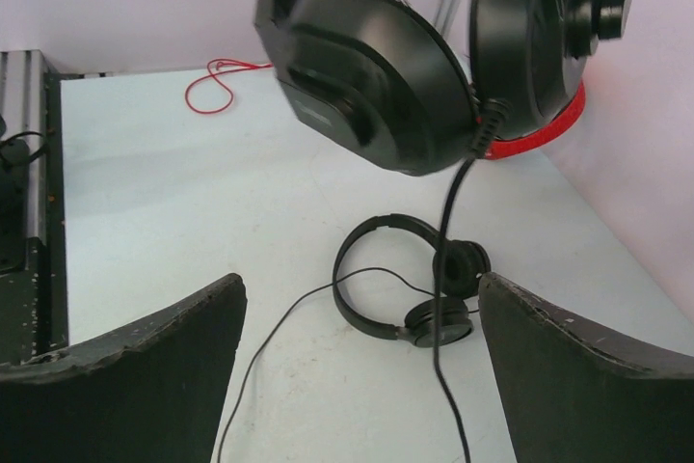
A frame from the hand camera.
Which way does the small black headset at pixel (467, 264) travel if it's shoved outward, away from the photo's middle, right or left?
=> right
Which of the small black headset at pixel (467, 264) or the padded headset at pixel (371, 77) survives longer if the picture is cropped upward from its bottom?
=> the padded headset
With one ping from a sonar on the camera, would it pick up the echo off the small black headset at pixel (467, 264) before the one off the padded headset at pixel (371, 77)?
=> no
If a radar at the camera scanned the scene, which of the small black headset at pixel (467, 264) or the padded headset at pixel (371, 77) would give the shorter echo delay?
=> the padded headset
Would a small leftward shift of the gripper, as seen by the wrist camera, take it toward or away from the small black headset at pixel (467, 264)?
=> away from
